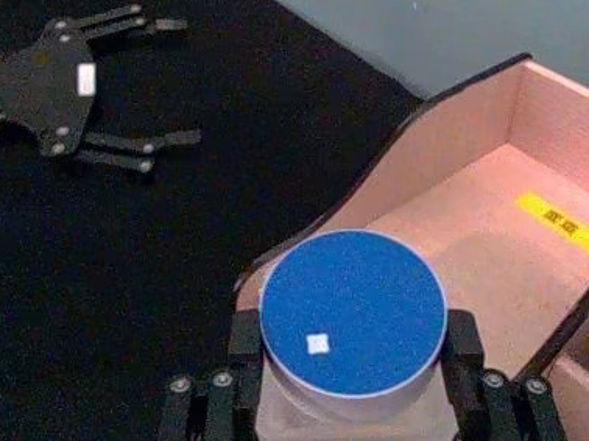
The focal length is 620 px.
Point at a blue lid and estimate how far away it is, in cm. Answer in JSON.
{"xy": [351, 303], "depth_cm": 14.7}
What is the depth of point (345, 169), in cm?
46.7
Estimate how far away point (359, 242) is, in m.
0.155
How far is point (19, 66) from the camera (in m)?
0.315
